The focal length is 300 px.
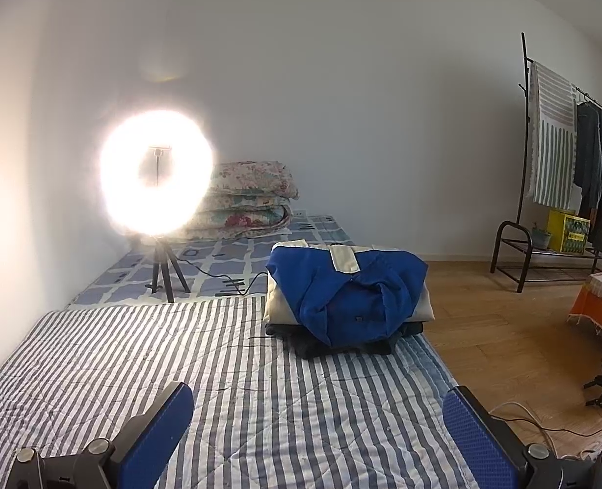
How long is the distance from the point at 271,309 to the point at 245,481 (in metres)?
0.318

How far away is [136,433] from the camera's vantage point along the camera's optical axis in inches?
2.79

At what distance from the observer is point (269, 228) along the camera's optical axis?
1313mm

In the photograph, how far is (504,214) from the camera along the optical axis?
1.805 m

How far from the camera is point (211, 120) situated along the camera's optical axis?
1550 mm

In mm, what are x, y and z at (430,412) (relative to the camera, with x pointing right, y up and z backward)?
(190, -241, -362)

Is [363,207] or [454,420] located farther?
[363,207]

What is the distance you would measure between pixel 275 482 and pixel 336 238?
1.053 m

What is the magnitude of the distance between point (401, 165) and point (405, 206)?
260 mm

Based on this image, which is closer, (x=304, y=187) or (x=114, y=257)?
(x=114, y=257)

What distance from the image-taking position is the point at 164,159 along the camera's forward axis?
0.669 metres

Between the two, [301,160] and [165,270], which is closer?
[165,270]

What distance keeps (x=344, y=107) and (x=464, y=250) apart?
1250 mm

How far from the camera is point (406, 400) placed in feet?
1.291

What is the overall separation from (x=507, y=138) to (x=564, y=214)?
2.184 feet

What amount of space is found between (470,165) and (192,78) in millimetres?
1774

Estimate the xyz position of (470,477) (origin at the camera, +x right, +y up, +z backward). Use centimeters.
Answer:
(20.8, -27.6, -24.0)

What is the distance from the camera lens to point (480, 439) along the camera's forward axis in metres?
0.070

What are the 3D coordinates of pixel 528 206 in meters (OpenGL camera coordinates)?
(1.615, 0.343, -1.707)

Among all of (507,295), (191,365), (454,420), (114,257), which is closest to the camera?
(454,420)

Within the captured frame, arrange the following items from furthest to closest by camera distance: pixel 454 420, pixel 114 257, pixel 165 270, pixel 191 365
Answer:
pixel 114 257, pixel 165 270, pixel 191 365, pixel 454 420

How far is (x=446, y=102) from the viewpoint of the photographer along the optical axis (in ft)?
5.148

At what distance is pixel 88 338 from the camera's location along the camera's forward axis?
58.7cm
